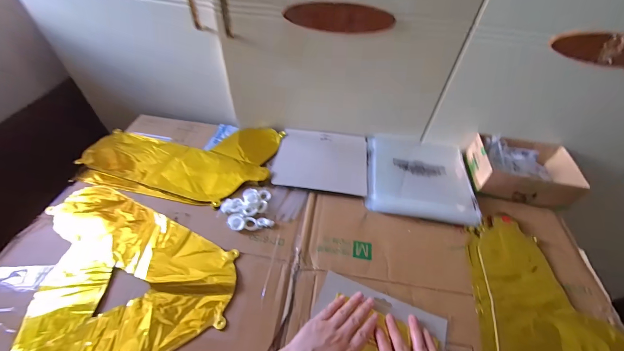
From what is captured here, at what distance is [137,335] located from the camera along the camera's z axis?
0.385m

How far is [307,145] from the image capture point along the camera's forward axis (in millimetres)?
644

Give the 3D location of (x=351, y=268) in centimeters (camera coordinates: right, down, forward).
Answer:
(6.7, 15.9, 47.2)

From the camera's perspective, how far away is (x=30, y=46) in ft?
2.545

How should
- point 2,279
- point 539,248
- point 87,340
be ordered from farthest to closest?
1. point 539,248
2. point 2,279
3. point 87,340

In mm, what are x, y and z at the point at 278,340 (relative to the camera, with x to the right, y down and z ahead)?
(-48, 238, 395)

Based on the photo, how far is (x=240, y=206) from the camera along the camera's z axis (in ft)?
1.722

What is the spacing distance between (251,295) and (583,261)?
1.941 ft

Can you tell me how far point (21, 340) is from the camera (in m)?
0.375

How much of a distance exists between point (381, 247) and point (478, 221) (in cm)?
20.3

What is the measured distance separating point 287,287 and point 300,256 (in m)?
0.056

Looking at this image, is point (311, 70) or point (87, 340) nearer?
point (87, 340)

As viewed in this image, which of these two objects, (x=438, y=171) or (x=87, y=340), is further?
(x=438, y=171)

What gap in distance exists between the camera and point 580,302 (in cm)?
45.7

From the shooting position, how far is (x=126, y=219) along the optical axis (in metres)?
0.507

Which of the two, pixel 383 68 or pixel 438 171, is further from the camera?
pixel 383 68

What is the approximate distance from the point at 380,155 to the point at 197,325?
485 millimetres

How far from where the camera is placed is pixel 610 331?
1.397 ft

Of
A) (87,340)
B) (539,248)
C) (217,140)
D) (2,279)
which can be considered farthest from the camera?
(217,140)

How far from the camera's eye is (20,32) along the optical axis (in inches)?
29.26

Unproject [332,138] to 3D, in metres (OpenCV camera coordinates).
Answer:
(0.050, -0.089, 0.661)

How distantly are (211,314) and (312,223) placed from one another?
0.727ft

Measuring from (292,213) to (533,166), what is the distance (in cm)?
56.1
